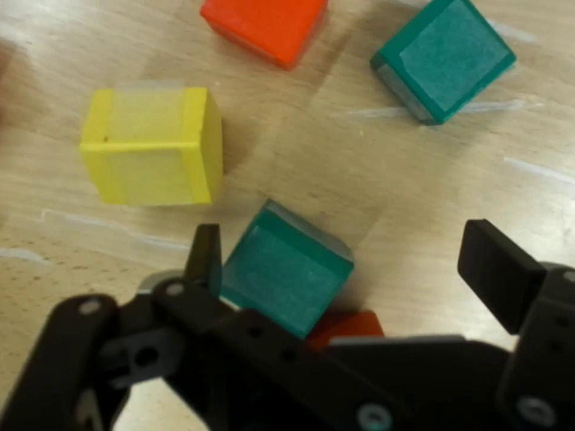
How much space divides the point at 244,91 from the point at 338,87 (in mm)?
41

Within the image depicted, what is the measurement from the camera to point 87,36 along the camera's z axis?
0.193 meters

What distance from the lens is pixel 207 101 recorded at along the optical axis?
163 millimetres

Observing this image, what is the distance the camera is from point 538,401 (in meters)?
0.069

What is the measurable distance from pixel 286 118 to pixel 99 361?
0.133 m

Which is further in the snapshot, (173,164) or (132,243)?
(132,243)

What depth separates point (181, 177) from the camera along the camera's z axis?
0.523ft

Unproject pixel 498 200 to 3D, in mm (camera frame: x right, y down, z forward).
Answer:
(89, -6, 188)

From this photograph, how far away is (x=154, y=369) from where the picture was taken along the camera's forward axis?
11.3 cm

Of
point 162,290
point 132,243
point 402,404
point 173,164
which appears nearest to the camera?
point 402,404

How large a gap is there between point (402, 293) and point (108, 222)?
13.7cm

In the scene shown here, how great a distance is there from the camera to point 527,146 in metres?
0.184

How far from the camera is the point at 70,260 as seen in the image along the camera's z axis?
0.206m

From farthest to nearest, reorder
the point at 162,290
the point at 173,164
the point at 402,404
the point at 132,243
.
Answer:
the point at 132,243, the point at 173,164, the point at 162,290, the point at 402,404

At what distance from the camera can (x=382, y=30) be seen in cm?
18.4

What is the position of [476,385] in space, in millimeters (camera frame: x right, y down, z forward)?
(35, 32, 82)

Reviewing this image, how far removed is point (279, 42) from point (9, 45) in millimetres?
127

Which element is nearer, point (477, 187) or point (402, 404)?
point (402, 404)

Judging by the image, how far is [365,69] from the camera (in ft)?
0.611

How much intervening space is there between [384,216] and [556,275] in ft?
0.262

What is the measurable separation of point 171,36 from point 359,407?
0.175 m

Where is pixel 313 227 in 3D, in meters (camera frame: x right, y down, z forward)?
(0.011, 0.005, 0.192)

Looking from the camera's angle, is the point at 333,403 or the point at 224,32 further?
the point at 224,32
